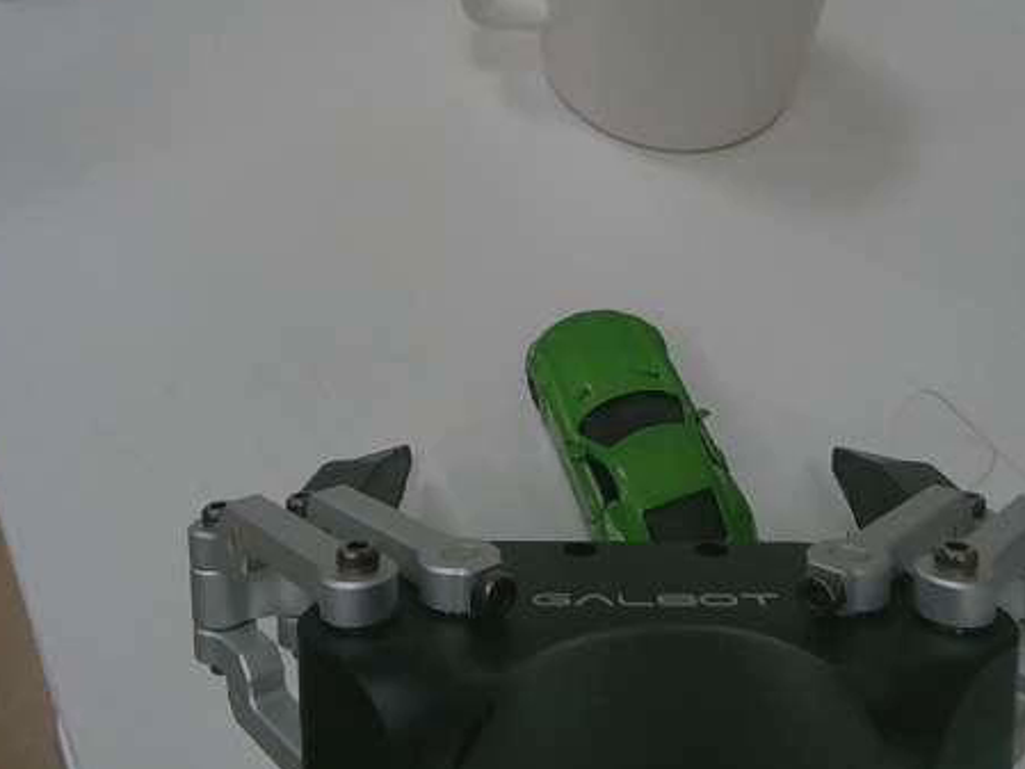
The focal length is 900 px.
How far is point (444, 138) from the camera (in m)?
0.294
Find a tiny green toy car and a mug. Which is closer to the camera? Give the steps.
Tiny green toy car: at (644, 464), depth ≈ 21.0 cm
Mug: at (674, 19), depth ≈ 26.0 cm
Comparison: 21.0 < 26.0
Closer to the camera: tiny green toy car
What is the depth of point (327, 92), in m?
0.300
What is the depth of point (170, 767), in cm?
18.5
